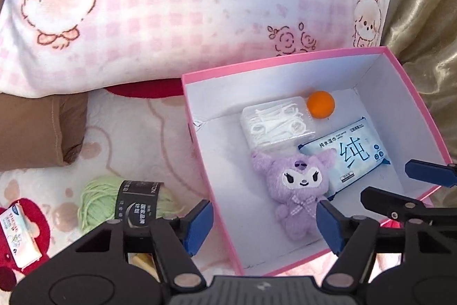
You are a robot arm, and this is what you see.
The orange sponge at (321, 105) is roughly 4 cm across.
Weighing the purple plush at (300, 191) against the green yarn skein at (100, 205) for camera distance, the nearer is the green yarn skein.
From the camera's viewpoint, the closer of the orange sponge at (321, 105) and the pink checked pillow at (190, 7) is the pink checked pillow.
